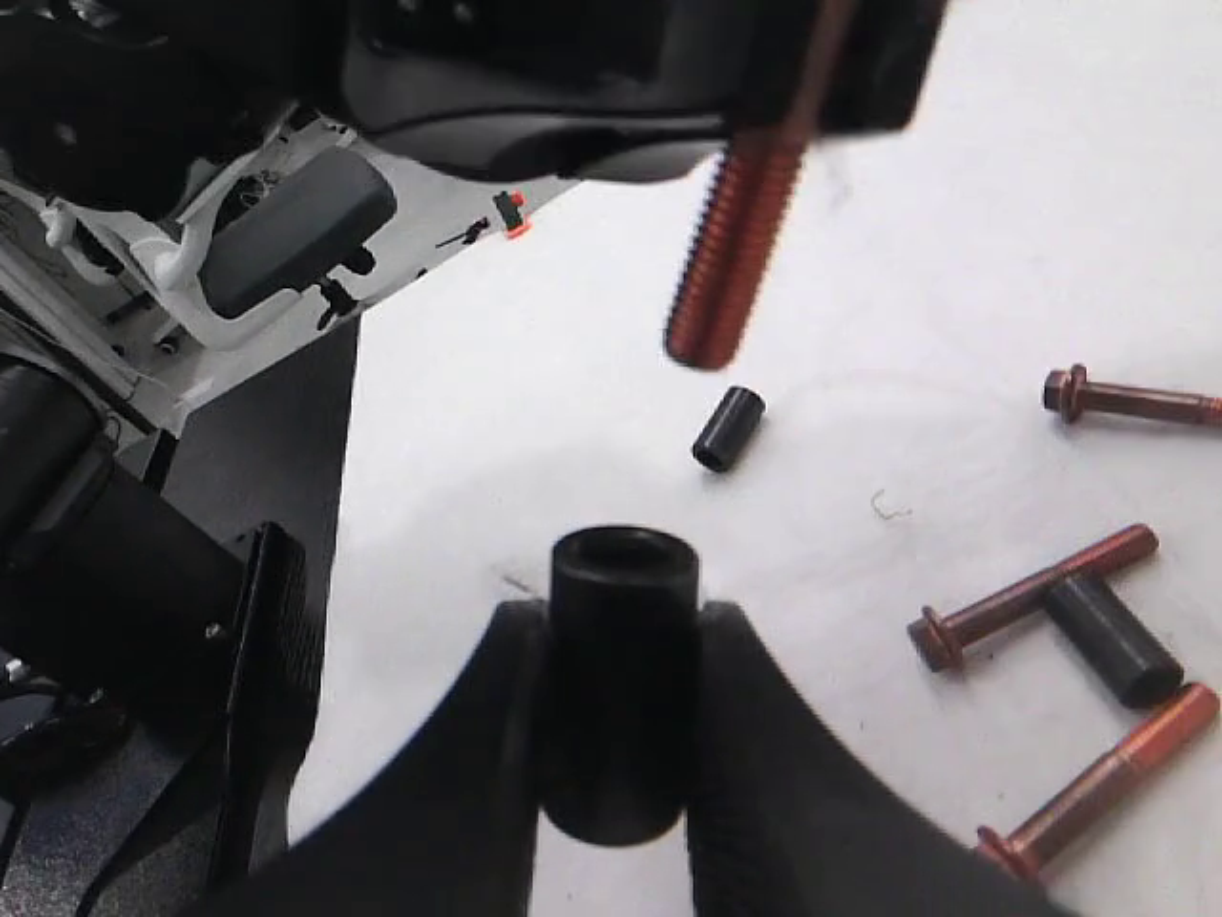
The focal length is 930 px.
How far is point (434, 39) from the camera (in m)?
0.130
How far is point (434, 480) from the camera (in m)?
0.482
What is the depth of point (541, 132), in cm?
12.2
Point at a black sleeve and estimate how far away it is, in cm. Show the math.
Position in the image: (619, 671)
Edge pixels: (610, 847), (630, 527)
Span in pixels = sqrt((630 - 610)^2 + (847 - 527)^2) = 321 px
Physical span: about 3.7 cm
Distance = focal length * physical span / span in pixels = 930 * 3.7 / 321 = 10.7 cm
